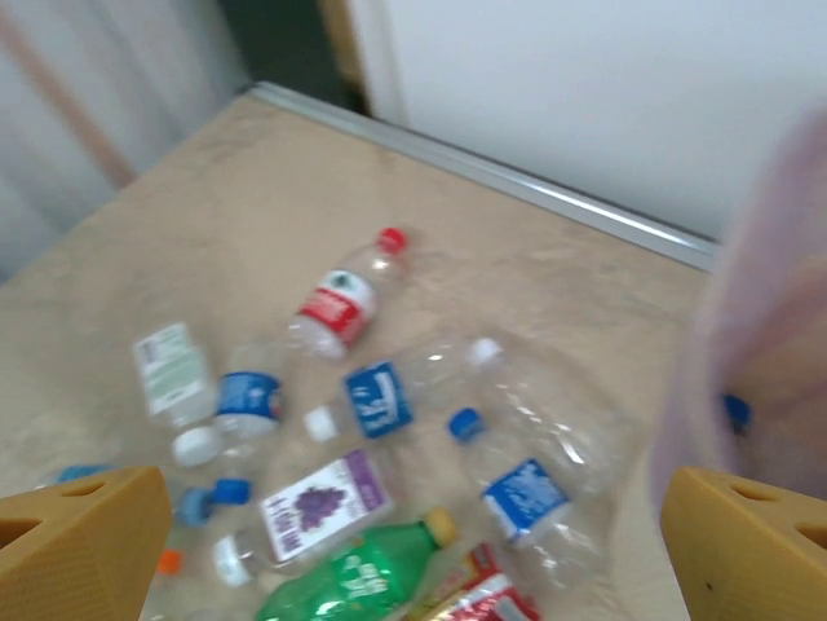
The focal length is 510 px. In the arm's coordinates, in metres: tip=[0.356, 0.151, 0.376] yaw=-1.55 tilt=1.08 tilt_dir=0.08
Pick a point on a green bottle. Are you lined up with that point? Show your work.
Green bottle: at (375, 575)
Going straight down, the gripper lands at: (469, 619)
Gap right in the picture ≈ -0.065 m
Gap up in the picture ≈ 0.024 m
Picture right, in the arm's axes = (cos(yaw), sin(yaw)) = (cos(-1.55), sin(-1.55)) = (0.021, -1.000)
Picture up, in the arm's axes = (-sin(yaw), cos(yaw)) = (1.000, 0.021)
Move = gap right × picture right + gap up × picture up = -0.065 × (0.021, -1.000) + 0.024 × (1.000, 0.021) = (0.023, 0.066) m
Target = tip + move = (0.356, 0.151) + (0.023, 0.066) = (0.379, 0.217) m
Length of the move = √(0.023² + 0.066²) = 0.070 m
Lined up (within 0.02 m)? 0.070 ≥ 0.02, so no
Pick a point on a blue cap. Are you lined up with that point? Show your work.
Blue cap: at (467, 423)
Going straight down, the gripper lands at: (469, 619)
Gap right in the picture ≈ 0.007 m
Gap up in the picture ≈ 0.142 m
Picture right, in the arm's axes = (cos(yaw), sin(yaw)) = (cos(-1.55), sin(-1.55)) = (0.021, -1.000)
Picture up, in the arm's axes = (-sin(yaw), cos(yaw)) = (1.000, 0.021)
Move = gap right × picture right + gap up × picture up = 0.007 × (0.021, -1.000) + 0.142 × (1.000, 0.021) = (0.142, -0.004) m
Target = tip + move = (0.356, 0.151) + (0.142, -0.004) = (0.498, 0.147) m
Length of the move = √(0.142² + (-0.004)²) = 0.142 m
Lined up (within 0.02 m)? 0.142 ≥ 0.02, so no
